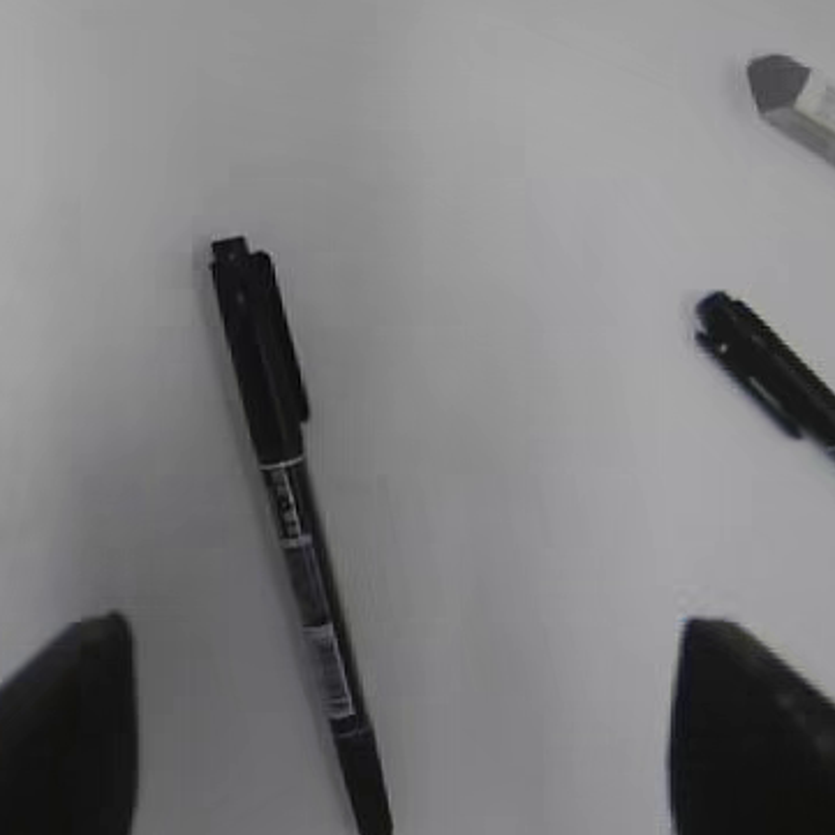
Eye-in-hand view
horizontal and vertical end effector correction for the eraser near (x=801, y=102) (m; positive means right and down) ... 0.09, -0.04
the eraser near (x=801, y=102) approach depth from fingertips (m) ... 0.17
